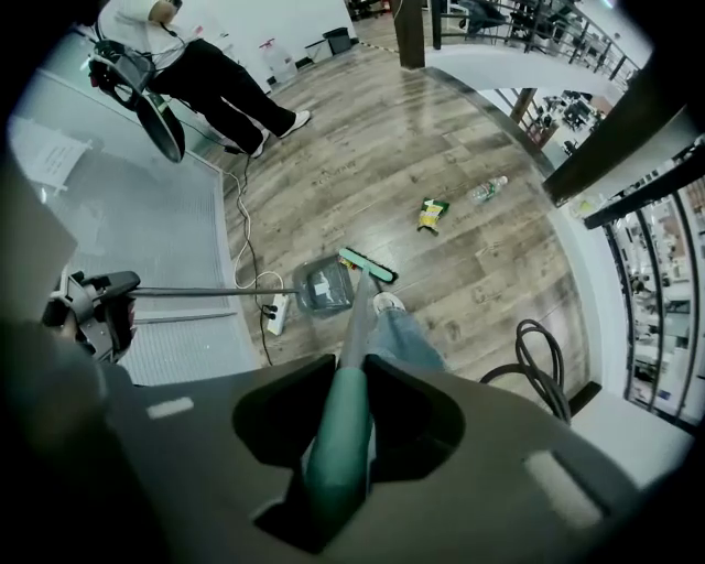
### What depth would a depth sensor at the camera report for the spot at pixel (328,303)?
a. 78.9 cm
b. 49.7 cm
a

### What depth would a depth sensor at the camera report for the spot at pixel (251,253)?
a. 34.0 cm
b. 57.5 cm
c. 97.1 cm
d. 163.9 cm
c

### What depth would a depth sensor at the camera report for the spot at pixel (393,158)?
a. 76.1 cm
b. 151.8 cm
a

### What depth would a depth sensor at the camera report for the spot at pixel (331,140)?
a. 88.4 cm
b. 165.5 cm
a

### What depth would a depth sensor at the camera report for the spot at pixel (338,303)?
a. 77.4 cm
b. 153.0 cm
c. 302.4 cm
d. 597.9 cm
a

### What depth would a depth sensor at the camera report for the spot at pixel (427,257)?
a. 14.5 cm
b. 6.7 cm
c. 68.4 cm
d. 31.5 cm
c

### What's the camera's distance to the spot at pixel (333,230)?
a. 40.6 cm
b. 332.9 cm
c. 81.9 cm
d. 165.1 cm
c

